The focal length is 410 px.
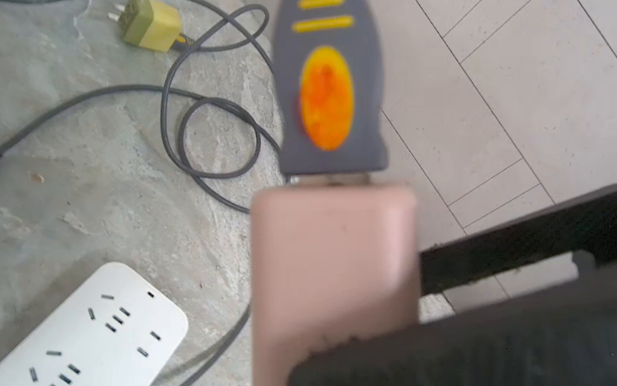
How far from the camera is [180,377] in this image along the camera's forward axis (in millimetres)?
303

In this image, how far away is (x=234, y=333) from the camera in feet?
1.114

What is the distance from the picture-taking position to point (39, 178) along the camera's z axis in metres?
0.315

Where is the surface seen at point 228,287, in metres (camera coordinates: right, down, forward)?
(-0.067, 0.076, 0.355)

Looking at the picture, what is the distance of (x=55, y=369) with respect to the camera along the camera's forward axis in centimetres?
24.3

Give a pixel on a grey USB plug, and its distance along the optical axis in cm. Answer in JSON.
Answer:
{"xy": [328, 75], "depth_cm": 7.9}

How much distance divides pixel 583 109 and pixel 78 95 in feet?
1.644

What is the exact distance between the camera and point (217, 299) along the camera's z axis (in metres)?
0.345

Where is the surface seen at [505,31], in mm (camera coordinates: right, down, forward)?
(227, -172, 447)

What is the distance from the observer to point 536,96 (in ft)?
1.470

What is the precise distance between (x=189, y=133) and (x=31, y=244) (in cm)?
16.1

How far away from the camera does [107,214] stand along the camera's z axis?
32.9cm

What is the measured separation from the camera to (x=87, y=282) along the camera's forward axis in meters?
0.276

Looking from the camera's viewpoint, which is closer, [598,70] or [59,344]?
[59,344]

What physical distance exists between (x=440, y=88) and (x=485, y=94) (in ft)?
0.189

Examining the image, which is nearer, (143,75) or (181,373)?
(181,373)

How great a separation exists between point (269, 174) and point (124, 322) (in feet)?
0.683

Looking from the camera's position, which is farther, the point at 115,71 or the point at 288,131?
the point at 115,71
